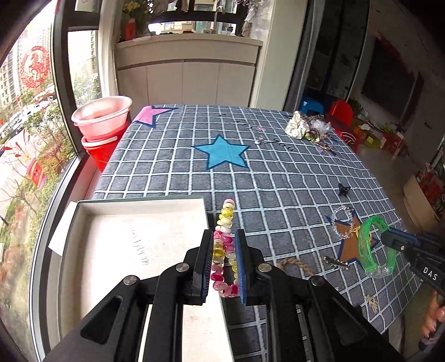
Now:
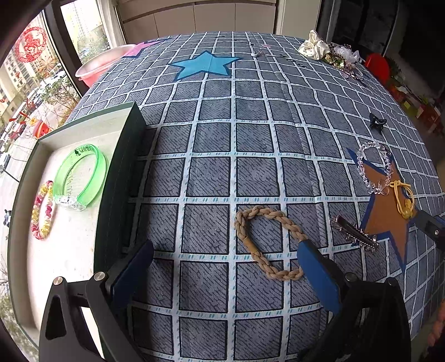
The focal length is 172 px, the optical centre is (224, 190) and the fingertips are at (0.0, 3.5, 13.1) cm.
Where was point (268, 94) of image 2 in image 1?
[276, 185]
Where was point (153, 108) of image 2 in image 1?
[203, 196]
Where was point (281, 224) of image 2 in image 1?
[298, 265]
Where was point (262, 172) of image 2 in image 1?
[284, 240]
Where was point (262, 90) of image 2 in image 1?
[272, 182]
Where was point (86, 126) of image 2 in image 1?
[145, 204]
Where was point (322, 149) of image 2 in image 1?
[311, 220]
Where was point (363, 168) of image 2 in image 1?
[335, 226]
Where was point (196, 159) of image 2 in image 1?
[248, 236]
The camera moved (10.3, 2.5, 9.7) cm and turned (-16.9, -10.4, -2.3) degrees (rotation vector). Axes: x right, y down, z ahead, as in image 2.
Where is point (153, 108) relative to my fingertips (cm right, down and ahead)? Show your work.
Same point in image 1: (203, 196)
Lens distortion: too large to triangulate
Depth by eye ≈ 18.0 cm
Right of the camera ≈ -8.6 cm
Down from the camera ≈ -10.0 cm
From the fingertips = (right, down, depth) - fingertips = (-8.6, -10.0, 18.0) - (0.0, 3.5, 13.1) = (-8.6, -13.5, 4.9) cm
Between the fingers? no
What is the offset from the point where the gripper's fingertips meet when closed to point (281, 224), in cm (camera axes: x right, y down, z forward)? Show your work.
Same point in image 1: (298, 265)
Lens distortion: too large to triangulate
Depth by eye ≈ 12.2 cm
Right of the camera ≈ 4.2 cm
Down from the camera ≈ 2.6 cm
From the fingertips = (right, down, depth) - fingertips = (4.2, 2.6, 12.2) - (0.0, 3.5, 13.1) = (4.2, -0.9, -0.9) cm
Between the fingers? maybe
